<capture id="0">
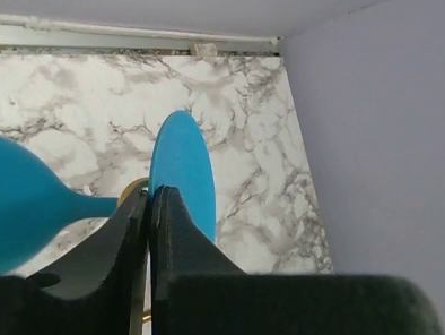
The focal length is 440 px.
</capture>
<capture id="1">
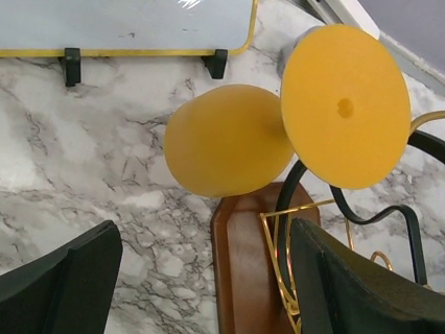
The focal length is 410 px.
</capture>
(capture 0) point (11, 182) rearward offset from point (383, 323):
0.149 meters
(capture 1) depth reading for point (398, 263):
0.544 meters
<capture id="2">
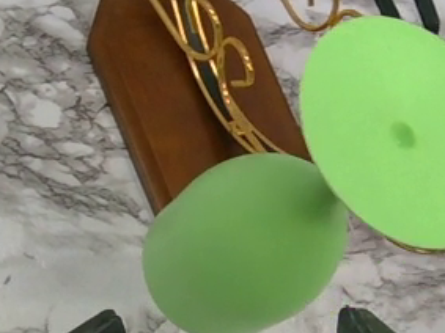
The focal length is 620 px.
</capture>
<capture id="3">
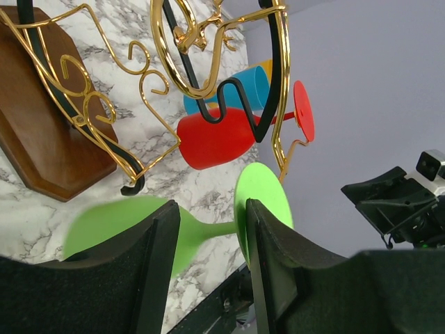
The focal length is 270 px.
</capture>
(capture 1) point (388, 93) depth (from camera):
0.197 meters
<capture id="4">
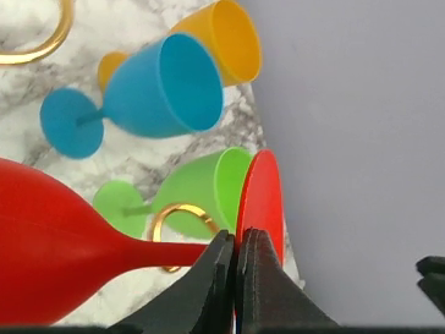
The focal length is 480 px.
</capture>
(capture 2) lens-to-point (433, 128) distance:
0.186 meters
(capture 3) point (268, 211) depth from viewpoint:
0.119 meters
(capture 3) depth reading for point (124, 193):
0.345 meters
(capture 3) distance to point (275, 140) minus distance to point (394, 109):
-0.533 meters
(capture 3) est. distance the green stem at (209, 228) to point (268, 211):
0.066 meters
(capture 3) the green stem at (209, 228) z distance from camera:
0.175 meters
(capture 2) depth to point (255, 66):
0.500 meters
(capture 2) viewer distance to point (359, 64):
0.184 meters
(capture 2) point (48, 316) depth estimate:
0.389 meters
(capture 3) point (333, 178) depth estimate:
0.869 meters
